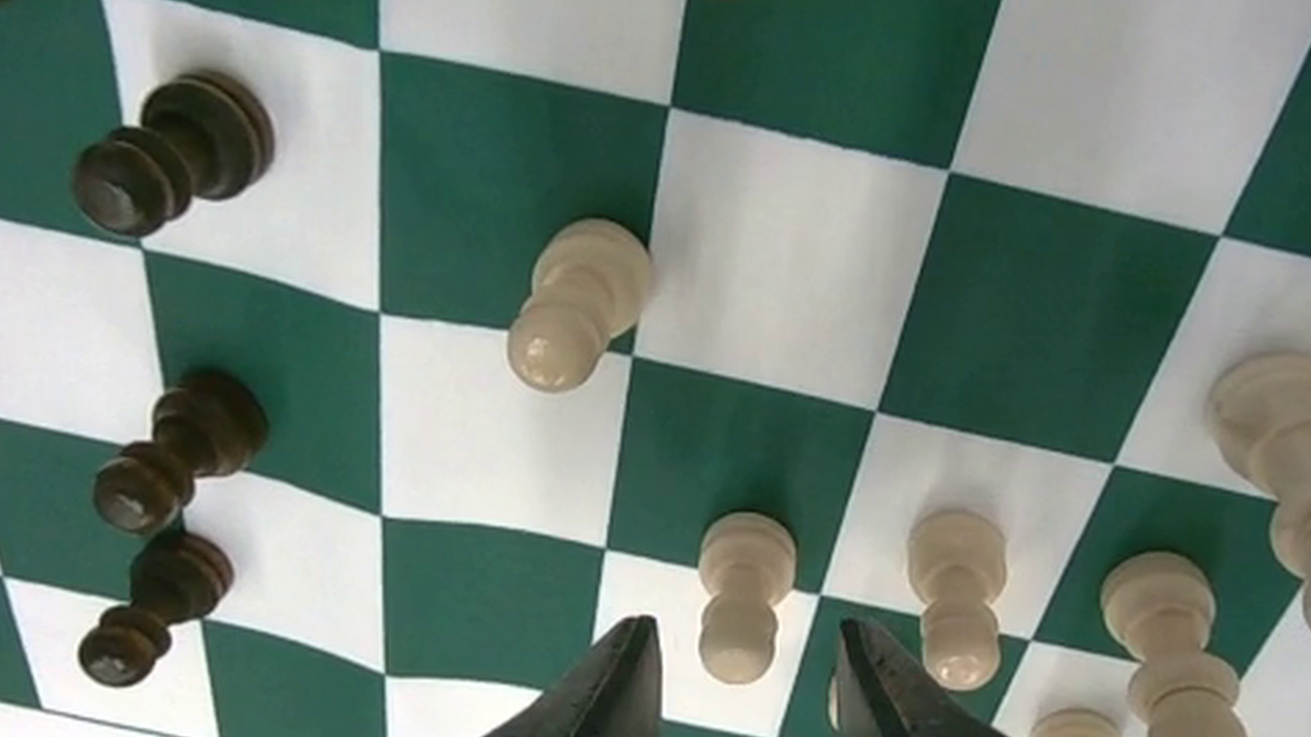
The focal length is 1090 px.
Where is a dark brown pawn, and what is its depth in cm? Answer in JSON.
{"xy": [178, 572], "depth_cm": 18.4}
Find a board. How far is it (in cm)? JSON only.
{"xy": [974, 184], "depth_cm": 14.1}
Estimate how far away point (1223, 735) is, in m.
0.146
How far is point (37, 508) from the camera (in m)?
0.189
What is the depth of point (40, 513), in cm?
19.0
